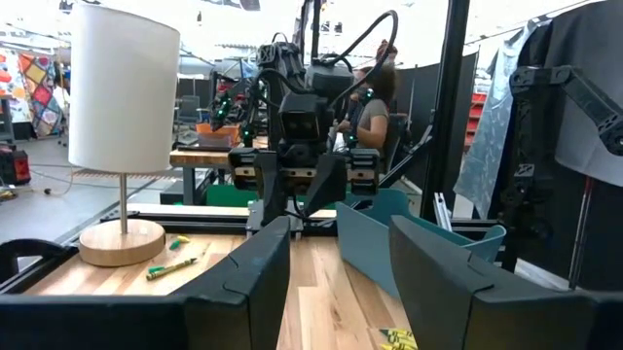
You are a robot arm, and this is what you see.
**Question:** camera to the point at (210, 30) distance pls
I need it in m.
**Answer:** Looks like 4.936 m.

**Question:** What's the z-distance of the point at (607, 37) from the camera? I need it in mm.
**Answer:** About 1670 mm from the camera.

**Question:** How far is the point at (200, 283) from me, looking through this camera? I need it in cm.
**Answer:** About 6.2 cm.

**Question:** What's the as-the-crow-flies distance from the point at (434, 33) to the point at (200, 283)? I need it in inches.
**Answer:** 201.5 in

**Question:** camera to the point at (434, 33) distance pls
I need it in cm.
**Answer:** Close to 441.8 cm.

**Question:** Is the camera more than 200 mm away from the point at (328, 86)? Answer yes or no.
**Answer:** yes

